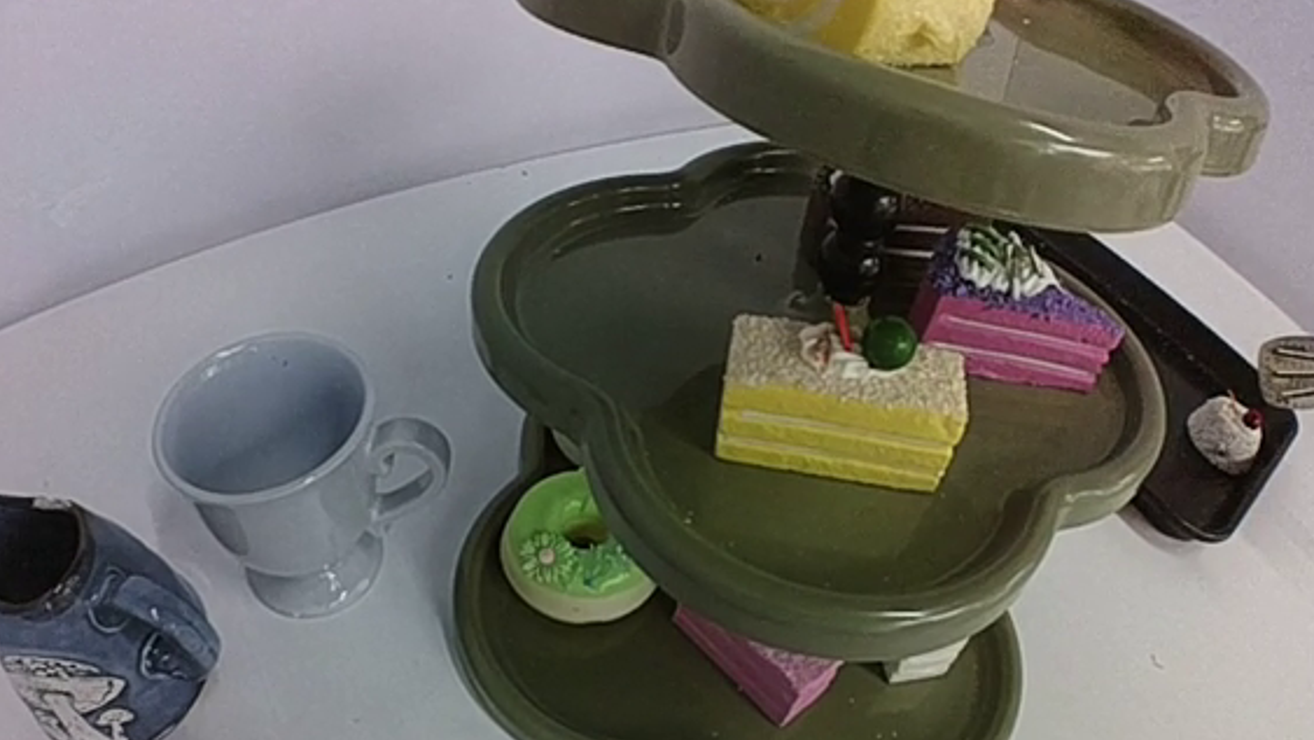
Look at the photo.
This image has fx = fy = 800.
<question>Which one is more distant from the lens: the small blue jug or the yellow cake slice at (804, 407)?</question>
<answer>the small blue jug</answer>
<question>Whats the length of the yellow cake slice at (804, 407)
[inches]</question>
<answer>2.5 inches</answer>
